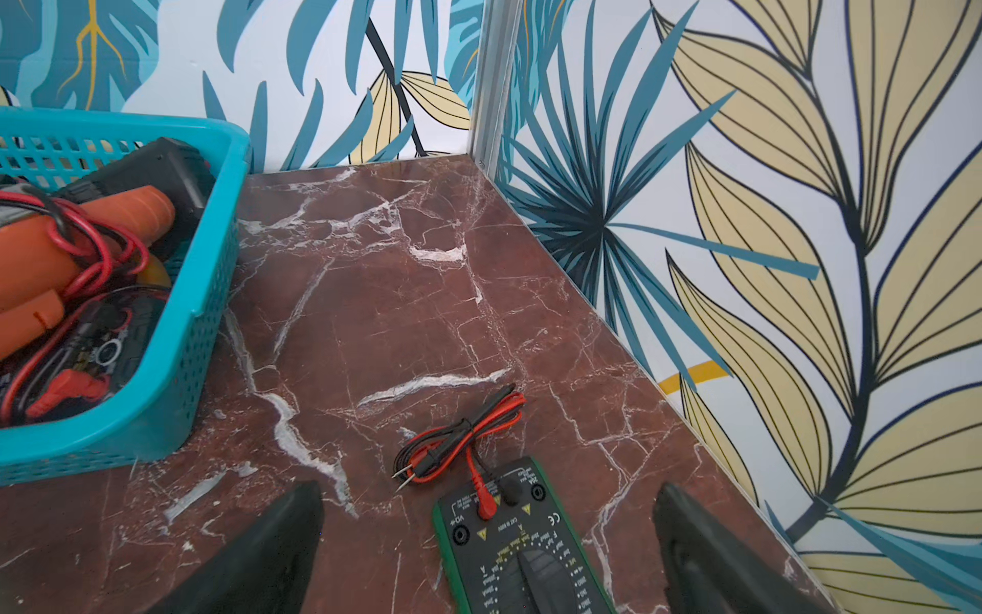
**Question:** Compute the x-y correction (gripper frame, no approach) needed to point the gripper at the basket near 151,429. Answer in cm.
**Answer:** Left 18.4 centimeters; down 5.5 centimeters

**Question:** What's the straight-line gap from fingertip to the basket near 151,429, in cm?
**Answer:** 20.6 centimeters

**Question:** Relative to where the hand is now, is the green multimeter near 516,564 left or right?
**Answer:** Right

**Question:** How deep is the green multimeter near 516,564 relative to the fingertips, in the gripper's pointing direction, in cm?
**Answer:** 5.4 centimeters

